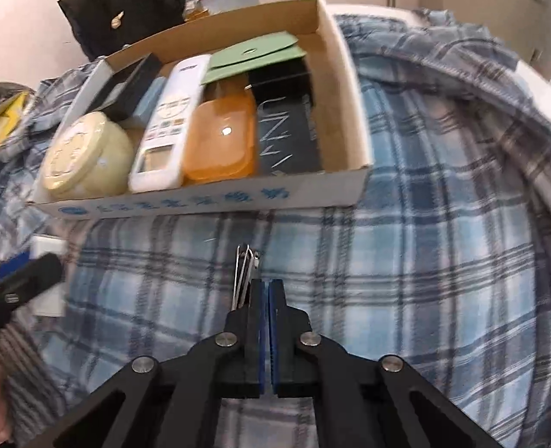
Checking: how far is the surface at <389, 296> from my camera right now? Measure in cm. about 11.8 cm
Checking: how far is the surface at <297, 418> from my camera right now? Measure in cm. about 10.4 cm
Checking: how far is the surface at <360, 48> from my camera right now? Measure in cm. about 17.1 cm
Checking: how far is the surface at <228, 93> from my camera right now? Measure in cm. about 16.3 cm
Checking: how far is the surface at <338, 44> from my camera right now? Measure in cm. about 13.3 cm
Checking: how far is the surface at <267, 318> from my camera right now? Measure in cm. about 9.8 cm
